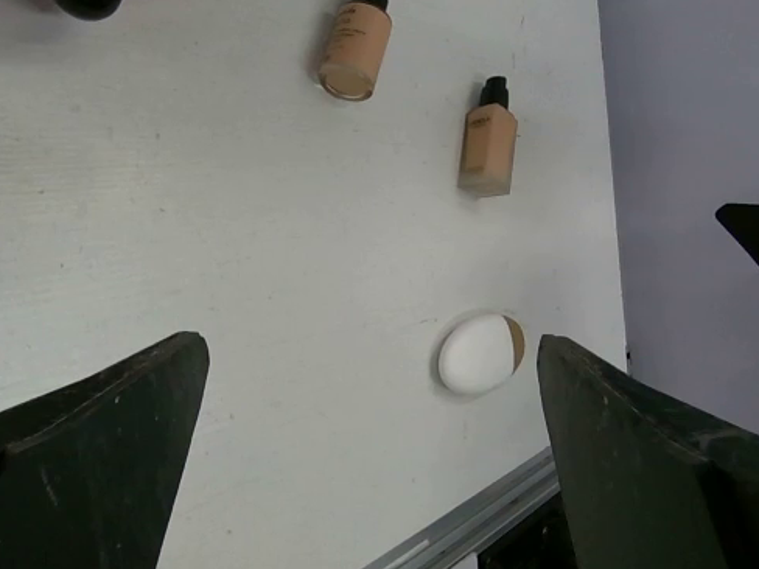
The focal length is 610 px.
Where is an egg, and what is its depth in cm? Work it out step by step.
Location: (482, 352)
Edges: (471, 317), (489, 389)
Span in pixels = √((489 - 471)² + (389 - 317)²) = 74 px
Actual span ≈ 6.1 cm
Distance = focal length × actual span / span in pixels = 610 × 6.1 / 74 = 50.3 cm
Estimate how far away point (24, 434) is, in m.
0.083
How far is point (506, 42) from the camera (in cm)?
54.9
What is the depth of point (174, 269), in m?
0.324
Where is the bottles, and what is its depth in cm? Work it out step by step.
Location: (356, 44)
Edges: (331, 20), (389, 37)
Span in pixels = √((389 - 331)² + (37 - 20)²) = 60 px
Actual span ≈ 3.8 cm
Distance = focal length × actual span / span in pixels = 610 × 3.8 / 60 = 38.6 cm
